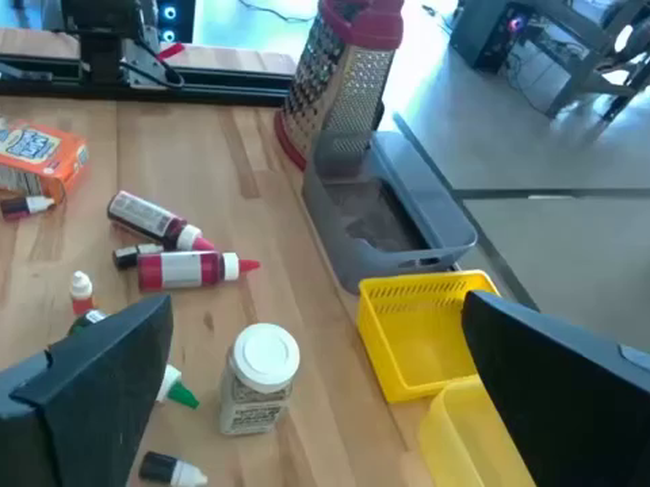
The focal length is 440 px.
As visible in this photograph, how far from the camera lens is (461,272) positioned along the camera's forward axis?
0.477m

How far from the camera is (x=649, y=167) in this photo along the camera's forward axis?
303.2cm

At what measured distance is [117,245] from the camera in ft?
1.425

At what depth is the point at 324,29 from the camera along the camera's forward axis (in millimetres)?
529

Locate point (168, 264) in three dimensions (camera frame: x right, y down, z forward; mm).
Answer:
(-146, 20, 399)

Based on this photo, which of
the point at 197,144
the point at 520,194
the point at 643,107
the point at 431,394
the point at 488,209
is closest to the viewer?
the point at 431,394

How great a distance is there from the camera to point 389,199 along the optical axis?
23.95 inches

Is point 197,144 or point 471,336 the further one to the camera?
point 197,144

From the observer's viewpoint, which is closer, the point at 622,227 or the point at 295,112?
the point at 295,112

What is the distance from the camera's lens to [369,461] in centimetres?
37.0

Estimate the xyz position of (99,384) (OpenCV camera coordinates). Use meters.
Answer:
(-0.037, 0.023, 0.068)

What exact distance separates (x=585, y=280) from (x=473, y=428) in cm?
191.8

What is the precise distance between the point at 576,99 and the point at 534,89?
0.948ft

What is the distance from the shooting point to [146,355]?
8.6 cm

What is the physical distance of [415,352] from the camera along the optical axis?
45.3cm

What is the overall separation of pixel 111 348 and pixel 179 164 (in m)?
0.506

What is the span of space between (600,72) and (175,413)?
3665 mm

